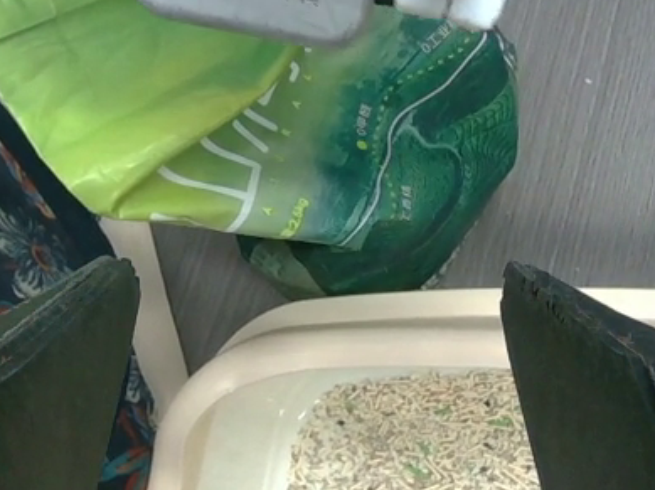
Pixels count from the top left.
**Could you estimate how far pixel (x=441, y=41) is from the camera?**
approx. 27.7 centimeters

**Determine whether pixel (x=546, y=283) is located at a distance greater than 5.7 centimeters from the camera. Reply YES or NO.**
YES

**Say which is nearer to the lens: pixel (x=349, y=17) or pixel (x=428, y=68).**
pixel (x=349, y=17)

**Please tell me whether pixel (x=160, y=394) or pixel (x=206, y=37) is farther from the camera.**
pixel (x=160, y=394)

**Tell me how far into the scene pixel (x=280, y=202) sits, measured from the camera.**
approx. 24.5 centimeters

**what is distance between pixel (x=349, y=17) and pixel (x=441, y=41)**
approx. 18.5 centimeters

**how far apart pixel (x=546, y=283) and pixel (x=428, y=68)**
approx. 17.7 centimeters

